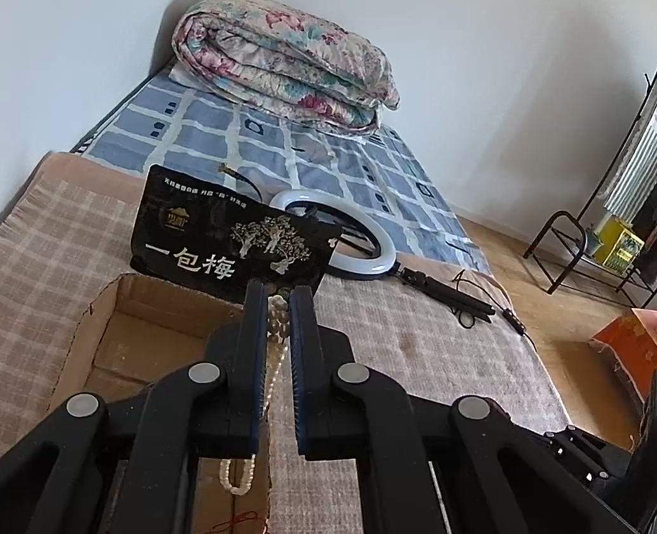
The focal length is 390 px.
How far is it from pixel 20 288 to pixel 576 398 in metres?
1.722

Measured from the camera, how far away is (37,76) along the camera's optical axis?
352 millimetres

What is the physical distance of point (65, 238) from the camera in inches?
16.33

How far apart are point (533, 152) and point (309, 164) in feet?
5.334

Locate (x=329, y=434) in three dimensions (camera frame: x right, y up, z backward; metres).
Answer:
(0.001, -0.033, -0.072)

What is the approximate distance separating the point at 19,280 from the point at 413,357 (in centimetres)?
53.0

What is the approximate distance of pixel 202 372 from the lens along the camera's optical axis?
0.078m

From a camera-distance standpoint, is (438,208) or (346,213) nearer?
(346,213)

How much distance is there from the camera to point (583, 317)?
1915 millimetres

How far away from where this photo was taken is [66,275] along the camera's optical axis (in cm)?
38.0

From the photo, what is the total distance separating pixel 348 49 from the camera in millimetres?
1050

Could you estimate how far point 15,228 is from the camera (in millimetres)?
371

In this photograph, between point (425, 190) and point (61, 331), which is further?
point (425, 190)

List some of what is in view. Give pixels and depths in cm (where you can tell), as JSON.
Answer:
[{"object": "open cardboard box", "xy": [97, 330], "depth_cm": 33.5}, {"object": "white pearl necklace", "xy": [272, 371]}]

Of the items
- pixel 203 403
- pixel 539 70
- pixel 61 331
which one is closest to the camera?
pixel 203 403

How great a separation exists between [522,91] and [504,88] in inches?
4.74

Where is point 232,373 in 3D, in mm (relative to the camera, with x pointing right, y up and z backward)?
(-20, -24, -82)

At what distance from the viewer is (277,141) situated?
0.983 meters
